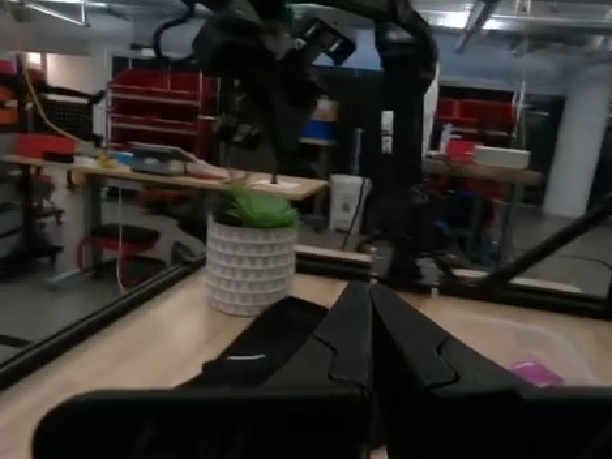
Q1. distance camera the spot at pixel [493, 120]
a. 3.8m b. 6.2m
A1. a.

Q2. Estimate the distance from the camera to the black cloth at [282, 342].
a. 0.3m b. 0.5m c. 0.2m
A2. b.

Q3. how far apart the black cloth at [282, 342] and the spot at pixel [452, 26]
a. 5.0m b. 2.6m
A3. a.

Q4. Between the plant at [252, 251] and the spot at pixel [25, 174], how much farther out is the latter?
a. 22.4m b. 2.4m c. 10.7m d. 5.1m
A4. b.

